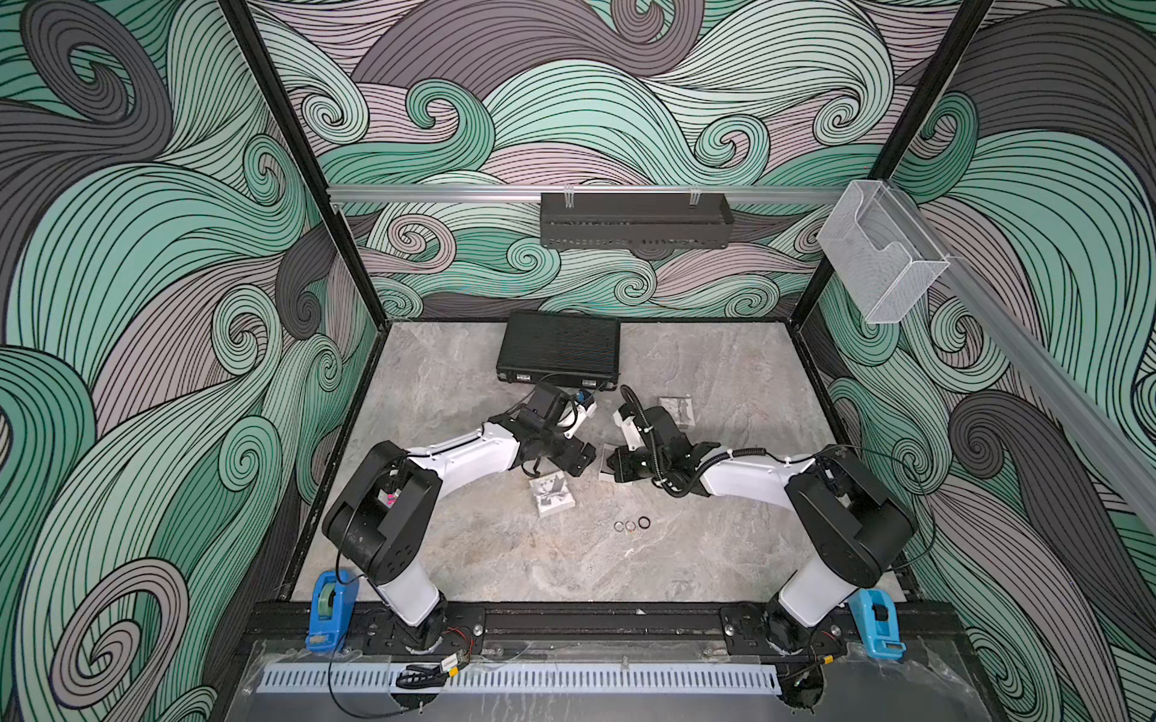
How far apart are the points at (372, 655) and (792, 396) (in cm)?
102.4
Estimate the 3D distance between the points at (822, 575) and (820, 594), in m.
0.043
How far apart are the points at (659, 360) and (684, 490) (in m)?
0.528
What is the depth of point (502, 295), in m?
1.217
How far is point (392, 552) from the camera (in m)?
0.450
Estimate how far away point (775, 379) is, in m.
1.109
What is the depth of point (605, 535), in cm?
85.9
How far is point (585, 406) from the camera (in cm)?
82.1
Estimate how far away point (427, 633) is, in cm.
65.1
